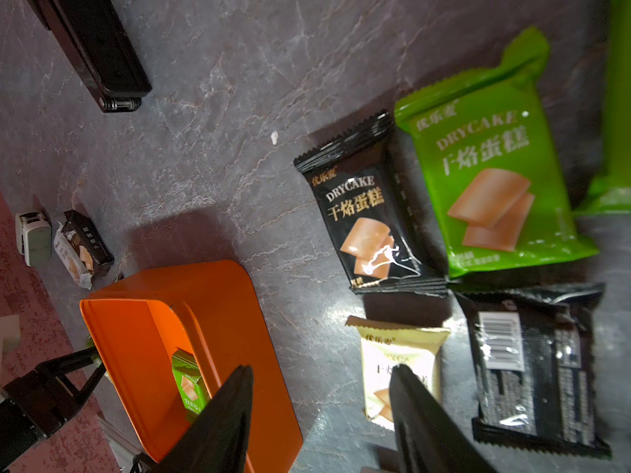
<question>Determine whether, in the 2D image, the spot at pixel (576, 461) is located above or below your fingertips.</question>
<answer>Below.</answer>
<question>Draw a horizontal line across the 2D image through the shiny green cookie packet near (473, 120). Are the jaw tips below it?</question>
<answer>Yes.</answer>
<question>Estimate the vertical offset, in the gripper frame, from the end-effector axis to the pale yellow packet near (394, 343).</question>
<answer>Down by 3.0 centimeters.</answer>
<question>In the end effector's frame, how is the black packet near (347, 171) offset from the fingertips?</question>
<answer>Right by 1.3 centimeters, up by 5.4 centimeters and forward by 6.6 centimeters.</answer>
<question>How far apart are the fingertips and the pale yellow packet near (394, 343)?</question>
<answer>6.7 centimeters.</answer>
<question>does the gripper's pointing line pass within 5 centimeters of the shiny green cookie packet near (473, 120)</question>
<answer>No.</answer>
